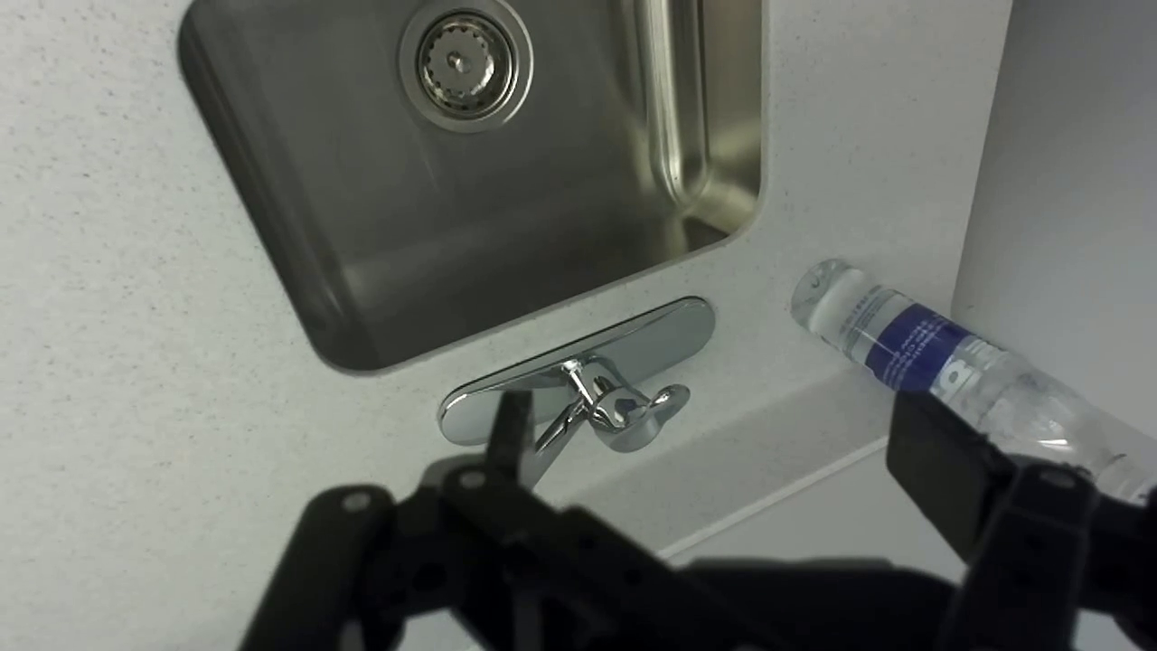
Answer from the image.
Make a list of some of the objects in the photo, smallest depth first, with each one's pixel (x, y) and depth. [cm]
1. chrome faucet: [591, 380], 52.6 cm
2. clear plastic water bottle: [907, 344], 56.0 cm
3. stainless steel sink: [417, 177], 59.4 cm

